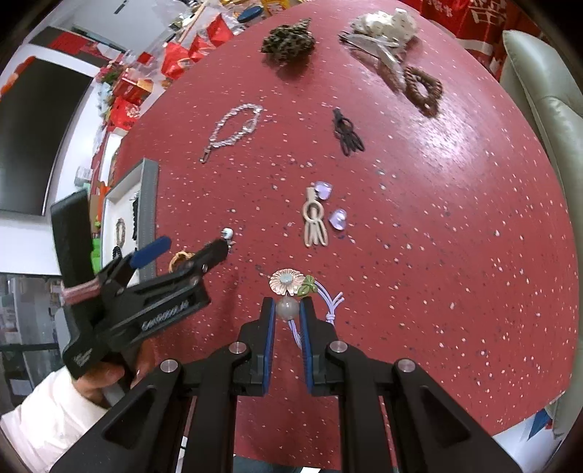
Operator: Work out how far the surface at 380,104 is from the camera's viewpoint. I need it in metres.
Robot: 0.186 metres
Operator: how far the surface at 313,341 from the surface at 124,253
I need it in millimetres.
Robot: 447 millimetres
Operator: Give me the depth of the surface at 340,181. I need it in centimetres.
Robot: 20.1 centimetres
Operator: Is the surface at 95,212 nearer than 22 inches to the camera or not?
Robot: nope
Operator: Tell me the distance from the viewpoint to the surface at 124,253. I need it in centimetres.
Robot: 37.0 centimetres
